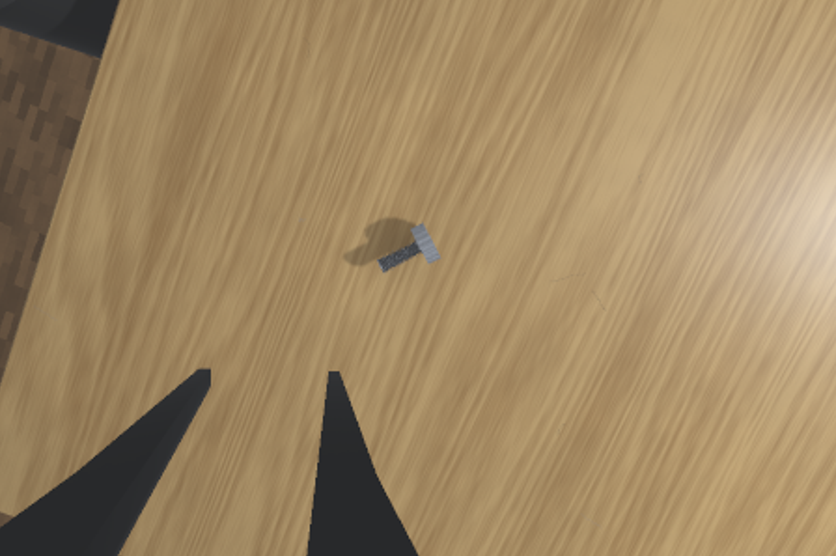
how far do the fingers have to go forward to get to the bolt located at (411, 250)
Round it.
approx. 17 cm
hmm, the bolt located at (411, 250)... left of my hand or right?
right
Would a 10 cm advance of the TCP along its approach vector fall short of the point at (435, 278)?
yes
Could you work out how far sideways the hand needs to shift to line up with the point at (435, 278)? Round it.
8 cm right
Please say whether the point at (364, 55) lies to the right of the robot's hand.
yes
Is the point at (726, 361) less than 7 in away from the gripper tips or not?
no
